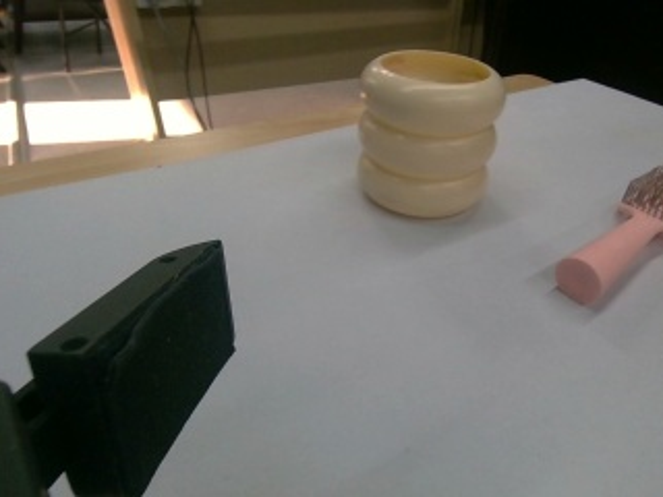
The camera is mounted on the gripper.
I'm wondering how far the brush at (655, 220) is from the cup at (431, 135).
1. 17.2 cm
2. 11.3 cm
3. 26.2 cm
1
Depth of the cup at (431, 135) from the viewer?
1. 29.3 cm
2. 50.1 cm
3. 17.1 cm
1
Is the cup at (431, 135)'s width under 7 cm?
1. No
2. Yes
1
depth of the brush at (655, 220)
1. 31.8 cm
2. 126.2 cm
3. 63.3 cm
1
